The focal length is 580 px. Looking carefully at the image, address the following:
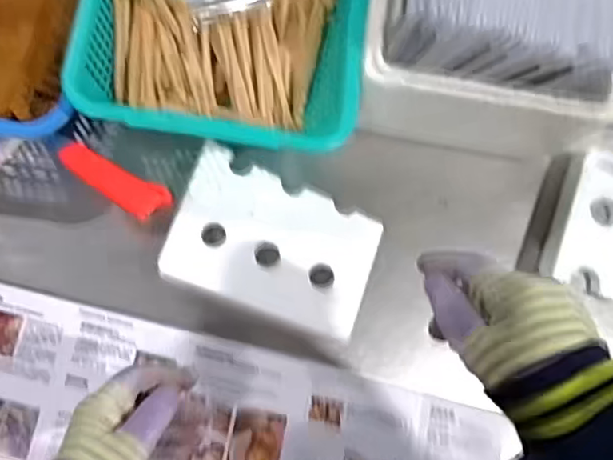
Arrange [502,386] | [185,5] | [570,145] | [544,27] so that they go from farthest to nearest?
1. [570,145]
2. [185,5]
3. [544,27]
4. [502,386]

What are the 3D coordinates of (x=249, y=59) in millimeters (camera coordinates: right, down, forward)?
(-61, -173, 585)

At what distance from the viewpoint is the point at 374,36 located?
0.549m

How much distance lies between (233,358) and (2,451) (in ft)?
0.761

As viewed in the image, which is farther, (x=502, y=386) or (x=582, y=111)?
(x=582, y=111)

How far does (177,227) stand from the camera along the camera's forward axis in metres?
0.558

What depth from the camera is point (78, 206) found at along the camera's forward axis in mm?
573

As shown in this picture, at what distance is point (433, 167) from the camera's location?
66.2 centimetres

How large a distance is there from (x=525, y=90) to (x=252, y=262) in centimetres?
28.3

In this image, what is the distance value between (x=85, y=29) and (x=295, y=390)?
394 millimetres

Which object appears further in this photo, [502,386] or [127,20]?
[127,20]

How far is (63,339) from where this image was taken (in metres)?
0.524

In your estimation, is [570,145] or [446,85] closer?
[446,85]

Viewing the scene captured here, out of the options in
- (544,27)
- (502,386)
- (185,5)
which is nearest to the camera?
(502,386)

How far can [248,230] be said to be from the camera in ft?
1.876

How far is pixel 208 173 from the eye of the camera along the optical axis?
0.574m

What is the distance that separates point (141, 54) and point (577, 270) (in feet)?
1.620

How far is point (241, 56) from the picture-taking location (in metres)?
0.585

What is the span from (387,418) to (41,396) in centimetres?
32.6

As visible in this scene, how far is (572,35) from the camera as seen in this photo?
0.516 m

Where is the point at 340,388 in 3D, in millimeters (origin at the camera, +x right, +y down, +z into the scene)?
(25, 150, 570)

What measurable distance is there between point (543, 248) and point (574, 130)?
13.3 cm

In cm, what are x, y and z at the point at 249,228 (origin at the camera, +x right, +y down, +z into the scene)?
(-6.0, -0.1, 57.2)
